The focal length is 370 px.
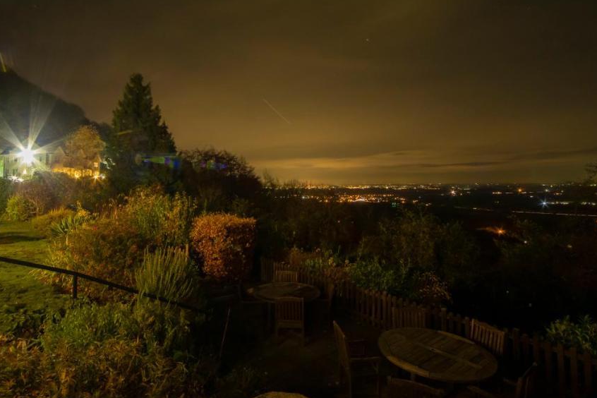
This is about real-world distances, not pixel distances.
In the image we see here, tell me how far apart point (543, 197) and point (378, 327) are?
20319 mm

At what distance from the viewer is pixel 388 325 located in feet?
25.3

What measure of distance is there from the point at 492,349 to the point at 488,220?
21.9m

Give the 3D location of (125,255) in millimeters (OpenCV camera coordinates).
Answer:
(-3334, 1059, 7143)

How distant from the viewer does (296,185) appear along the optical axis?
18.2 m

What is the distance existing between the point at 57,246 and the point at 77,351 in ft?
19.6

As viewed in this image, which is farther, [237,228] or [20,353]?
[237,228]

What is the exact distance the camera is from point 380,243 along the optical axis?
1228 cm

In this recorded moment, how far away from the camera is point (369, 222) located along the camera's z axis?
16527 mm

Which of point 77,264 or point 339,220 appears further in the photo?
point 339,220

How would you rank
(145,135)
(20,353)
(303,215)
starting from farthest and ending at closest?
(145,135) > (303,215) > (20,353)

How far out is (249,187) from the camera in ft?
61.3

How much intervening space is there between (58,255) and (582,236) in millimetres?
14359

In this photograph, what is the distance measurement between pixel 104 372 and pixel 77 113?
65.4 metres

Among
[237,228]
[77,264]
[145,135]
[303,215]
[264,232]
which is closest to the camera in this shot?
[77,264]

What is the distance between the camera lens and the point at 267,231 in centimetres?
1250

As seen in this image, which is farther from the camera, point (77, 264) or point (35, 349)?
point (77, 264)

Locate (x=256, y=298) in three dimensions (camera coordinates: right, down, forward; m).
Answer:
(-0.90, 2.07, 7.95)

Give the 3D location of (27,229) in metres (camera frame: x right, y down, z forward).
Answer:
(-10.10, 1.11, 13.60)

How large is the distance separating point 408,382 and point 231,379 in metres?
1.87

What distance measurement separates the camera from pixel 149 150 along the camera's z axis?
2625cm

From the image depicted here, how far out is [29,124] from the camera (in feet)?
145

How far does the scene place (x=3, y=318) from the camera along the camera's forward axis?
5.17m
